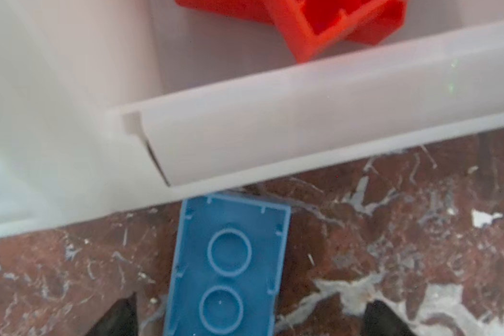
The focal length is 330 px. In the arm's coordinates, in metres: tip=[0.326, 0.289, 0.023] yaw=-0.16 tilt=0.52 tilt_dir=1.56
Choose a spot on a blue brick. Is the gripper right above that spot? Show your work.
Blue brick: at (219, 318)
Spot straight below the gripper: (242, 311)
Offset right in the picture ≈ -0.007 m
Offset up in the picture ≈ -0.002 m
Picture right, in the arm's axes = (cos(yaw), sin(yaw)) = (cos(-0.16), sin(-0.16)) = (0.987, -0.159)
Picture up, in the arm's axes = (-sin(yaw), cos(yaw)) = (0.159, 0.987)
Move = offset right × picture right + offset up × picture up = -0.007 × (0.987, -0.159) + (-0.002) × (0.159, 0.987) = (-0.007, -0.001) m
Target = tip + move = (0.326, 0.289) + (-0.007, -0.001) = (0.319, 0.288) m
Length of the move = √((-0.007)² + (-0.001)²) = 0.007 m
Lined up (within 0.02 m)? 0.007 < 0.02, so yes
